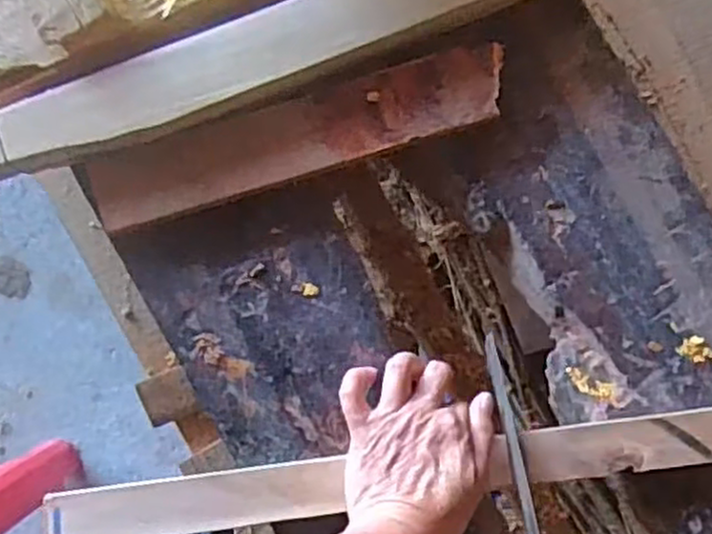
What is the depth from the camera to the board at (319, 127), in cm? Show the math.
Opposite edges: (95, 200), (501, 74)
Physical size across the view: about 29.5 cm
Apparent size = sqrt((501 - 95)^2 + (200 - 74)^2) = 425 px
Focal length: about 750 px
Distance from the camera = focal length * physical size / apparent size = 750 * 29.5 / 425 = 52.1 cm
